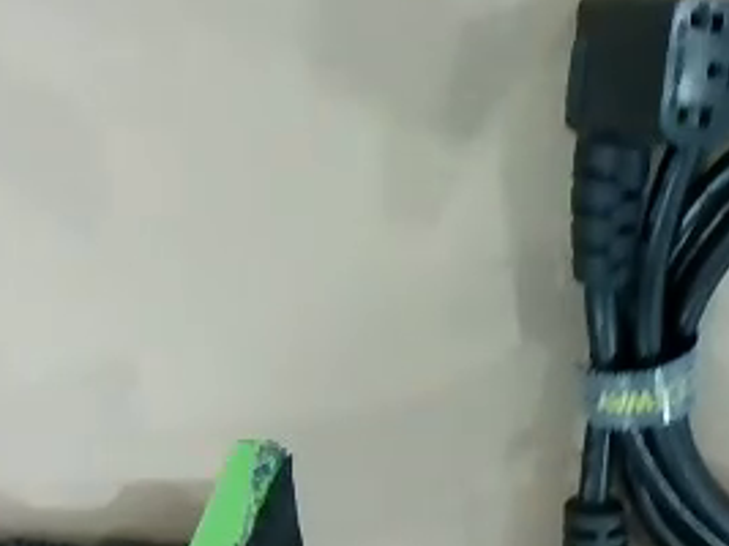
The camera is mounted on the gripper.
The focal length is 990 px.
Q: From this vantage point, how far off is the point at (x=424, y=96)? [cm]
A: 17.5 cm.
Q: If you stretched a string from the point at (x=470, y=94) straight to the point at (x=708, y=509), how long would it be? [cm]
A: 9.7 cm.
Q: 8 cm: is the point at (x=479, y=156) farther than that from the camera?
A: Yes.
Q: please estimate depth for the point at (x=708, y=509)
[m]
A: 0.191 m.
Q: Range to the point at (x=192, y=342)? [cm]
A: 19.6 cm.
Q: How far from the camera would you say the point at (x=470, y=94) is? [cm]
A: 17.4 cm.
